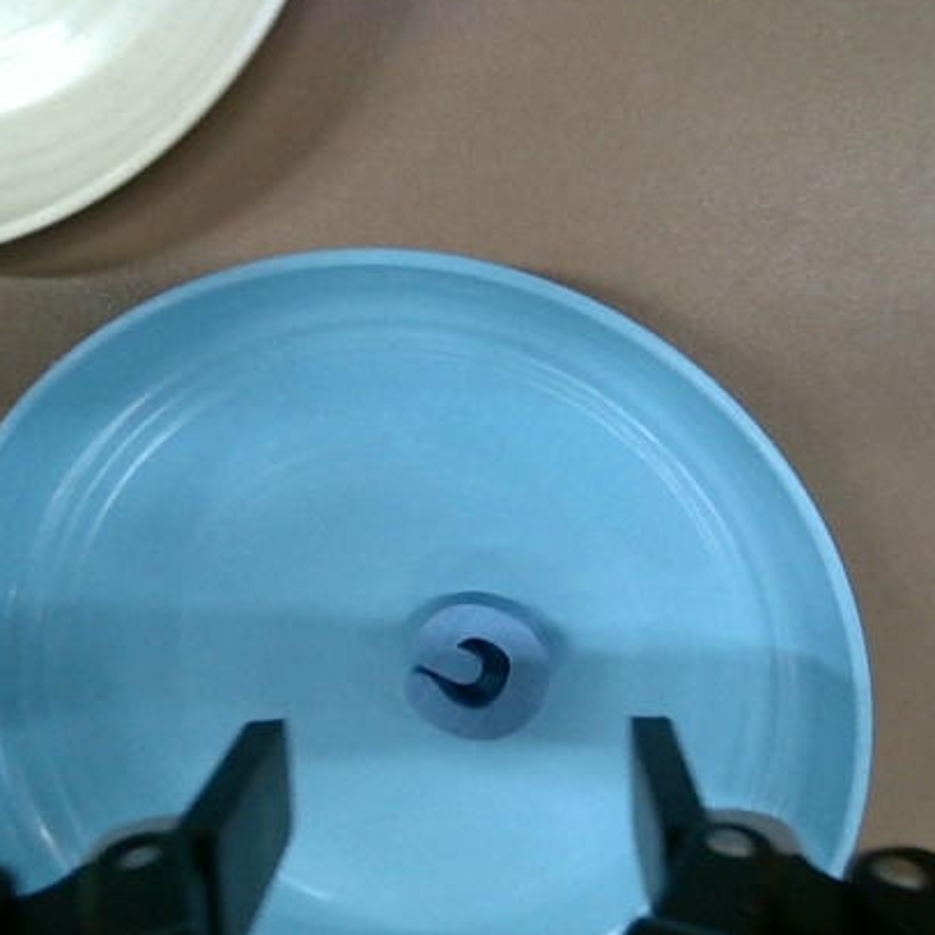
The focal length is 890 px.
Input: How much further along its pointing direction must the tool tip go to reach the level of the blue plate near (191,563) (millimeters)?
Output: 34 millimeters
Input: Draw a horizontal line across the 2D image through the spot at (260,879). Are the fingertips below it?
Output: no
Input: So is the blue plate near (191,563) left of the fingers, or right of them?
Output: left
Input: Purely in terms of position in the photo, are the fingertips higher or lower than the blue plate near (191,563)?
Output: lower
